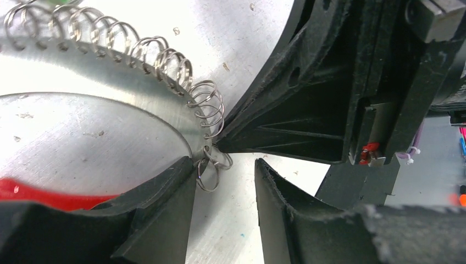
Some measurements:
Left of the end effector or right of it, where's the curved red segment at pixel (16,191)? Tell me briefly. Going by the photo, left.
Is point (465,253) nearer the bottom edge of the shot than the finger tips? Yes.
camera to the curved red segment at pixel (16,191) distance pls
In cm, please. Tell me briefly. Maybe 10.7 centimeters.
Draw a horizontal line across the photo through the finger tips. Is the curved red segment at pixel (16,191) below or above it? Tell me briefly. In the photo, the curved red segment at pixel (16,191) is below the finger tips.
